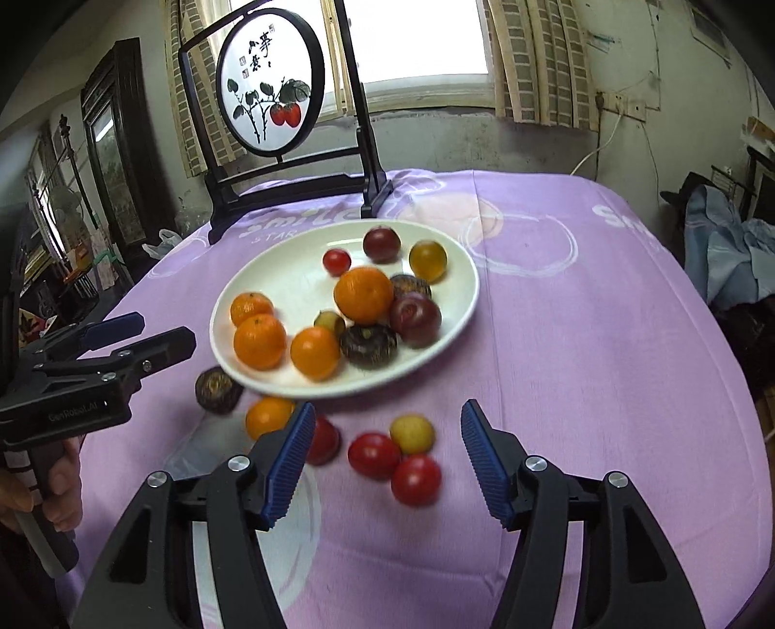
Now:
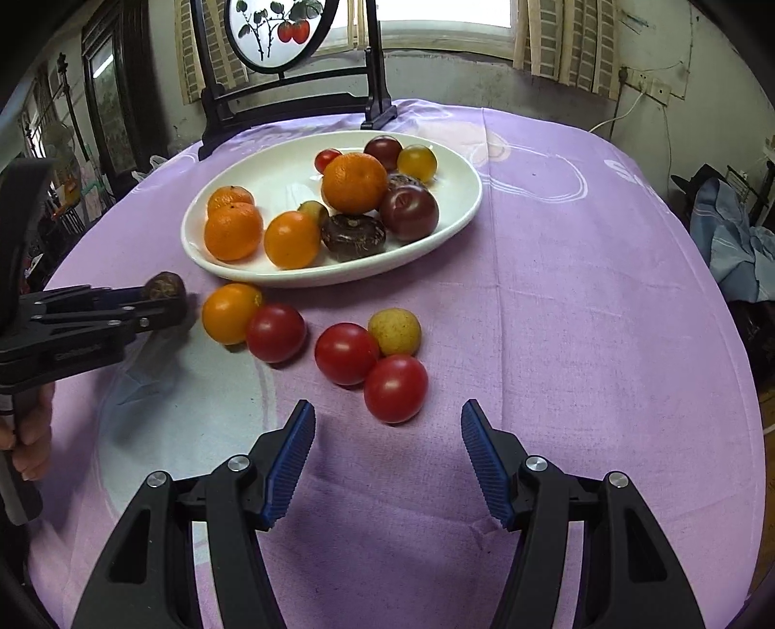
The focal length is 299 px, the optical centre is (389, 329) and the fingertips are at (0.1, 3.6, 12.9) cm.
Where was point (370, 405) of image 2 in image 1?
[396, 495]
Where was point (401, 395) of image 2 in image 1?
[421, 485]
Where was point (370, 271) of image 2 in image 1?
[386, 381]
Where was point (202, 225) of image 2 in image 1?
[229, 333]
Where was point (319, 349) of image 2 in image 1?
[351, 454]
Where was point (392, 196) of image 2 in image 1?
[399, 305]
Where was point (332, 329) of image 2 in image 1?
[360, 439]
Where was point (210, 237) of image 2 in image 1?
[240, 348]
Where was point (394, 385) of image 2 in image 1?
[415, 478]
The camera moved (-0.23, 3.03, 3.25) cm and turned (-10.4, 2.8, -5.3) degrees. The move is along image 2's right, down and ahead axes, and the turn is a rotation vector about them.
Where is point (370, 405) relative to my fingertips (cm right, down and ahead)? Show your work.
Same point in image 1: (396, 495)
Lens distortion: too large to triangulate
Depth by eye ≈ 12.5 cm
Right of the camera = (x - centre x) * depth / focal length = (370 - 389) * 12.5 / 299 = -0.8 cm
Down from the camera = (y - centre y) * depth / focal length = (405 - 329) * 12.5 / 299 = 3.2 cm
From the fingertips = (right, down, depth) - fingertips = (-0.8, 3.2, 12.5) - (0.1, 3.6, 12.9) = (-0.9, -0.4, -0.4) cm
Between the fingers? yes
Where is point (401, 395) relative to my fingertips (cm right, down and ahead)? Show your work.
Same point in image 1: (421, 485)
Lens distortion: too large to triangulate
Depth by eye ≈ 11.9 cm
Right of the camera = (x - centre x) * depth / focal length = (401 - 389) * 11.9 / 299 = 0.5 cm
Down from the camera = (y - centre y) * depth / focal length = (395 - 329) * 11.9 / 299 = 2.6 cm
From the fingertips = (right, down, depth) - fingertips = (0.5, 2.6, 11.9) - (0.1, 3.6, 12.9) = (0.4, -1.0, -1.0) cm
Between the fingers? maybe
